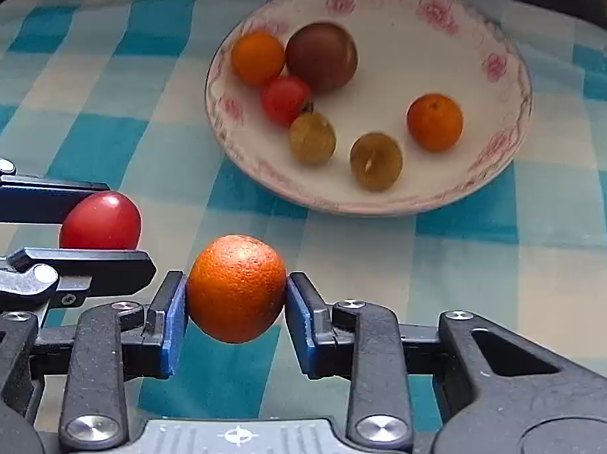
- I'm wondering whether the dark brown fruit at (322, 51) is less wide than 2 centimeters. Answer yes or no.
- No.
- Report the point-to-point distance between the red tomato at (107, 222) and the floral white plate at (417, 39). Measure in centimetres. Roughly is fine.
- 23 centimeters.
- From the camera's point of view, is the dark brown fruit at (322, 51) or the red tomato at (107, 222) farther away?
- The dark brown fruit.
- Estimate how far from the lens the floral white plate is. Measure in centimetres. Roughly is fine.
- 30 centimeters.
